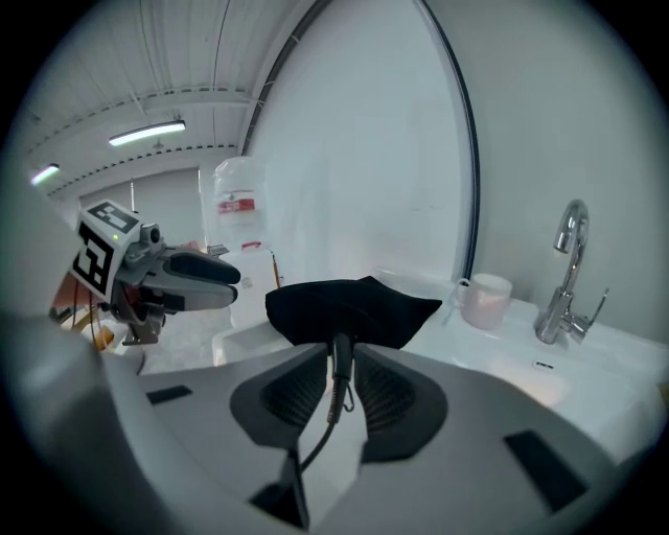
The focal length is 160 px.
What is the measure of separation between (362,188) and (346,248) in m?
0.249

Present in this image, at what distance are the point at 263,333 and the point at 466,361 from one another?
425 millimetres

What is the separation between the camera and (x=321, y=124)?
0.649 m

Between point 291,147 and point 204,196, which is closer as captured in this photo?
point 291,147

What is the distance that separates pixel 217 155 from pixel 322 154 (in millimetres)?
3645

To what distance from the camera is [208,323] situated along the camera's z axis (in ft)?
4.915

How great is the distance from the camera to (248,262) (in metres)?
0.733

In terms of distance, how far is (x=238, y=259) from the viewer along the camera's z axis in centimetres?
70.5

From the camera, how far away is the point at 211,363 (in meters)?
1.010

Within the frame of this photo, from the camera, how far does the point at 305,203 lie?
87.9 cm

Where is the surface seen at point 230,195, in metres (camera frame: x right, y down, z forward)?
(-0.501, -0.331, 0.632)

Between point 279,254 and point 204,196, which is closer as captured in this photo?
point 279,254

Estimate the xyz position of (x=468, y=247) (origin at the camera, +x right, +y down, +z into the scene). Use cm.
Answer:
(37.2, -5.3, 36.7)

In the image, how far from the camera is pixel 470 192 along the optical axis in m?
0.324

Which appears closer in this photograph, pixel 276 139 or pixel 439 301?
pixel 439 301

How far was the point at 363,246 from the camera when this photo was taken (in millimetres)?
592

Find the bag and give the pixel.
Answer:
(350, 304)

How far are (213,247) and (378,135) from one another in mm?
3684
